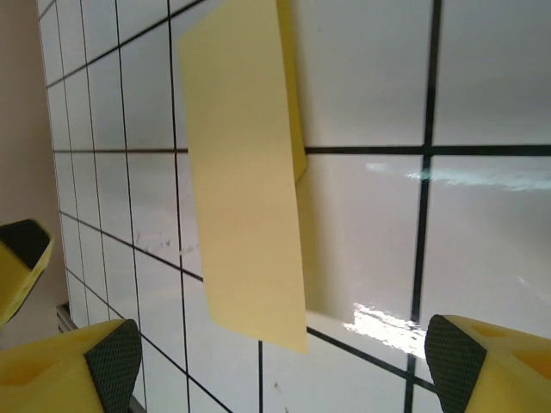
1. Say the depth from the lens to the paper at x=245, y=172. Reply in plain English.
21.3 centimeters from the camera.
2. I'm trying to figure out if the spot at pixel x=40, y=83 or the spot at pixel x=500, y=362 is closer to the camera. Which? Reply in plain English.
The spot at pixel x=500, y=362 is the nearer one.
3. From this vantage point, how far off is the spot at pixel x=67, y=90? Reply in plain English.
46.3 centimeters, roughly.
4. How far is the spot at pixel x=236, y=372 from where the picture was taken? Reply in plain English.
Approximately 25.1 centimeters.
